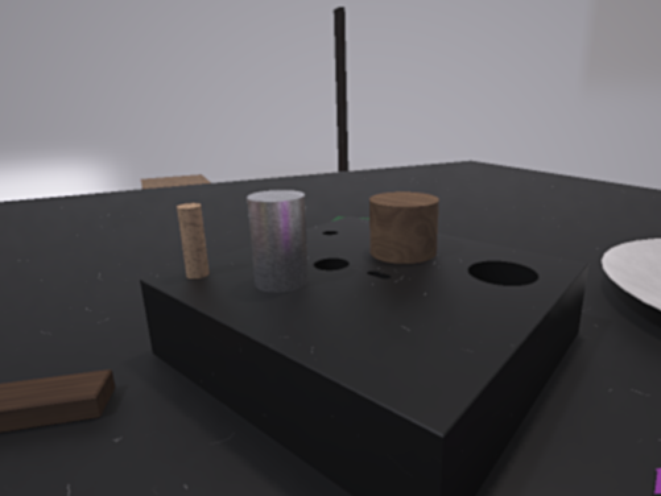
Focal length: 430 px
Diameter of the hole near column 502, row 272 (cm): 4cm
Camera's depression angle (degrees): 19 deg
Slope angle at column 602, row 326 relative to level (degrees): 0 deg
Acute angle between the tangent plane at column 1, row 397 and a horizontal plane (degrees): 0 deg
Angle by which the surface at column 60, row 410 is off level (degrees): 90 deg
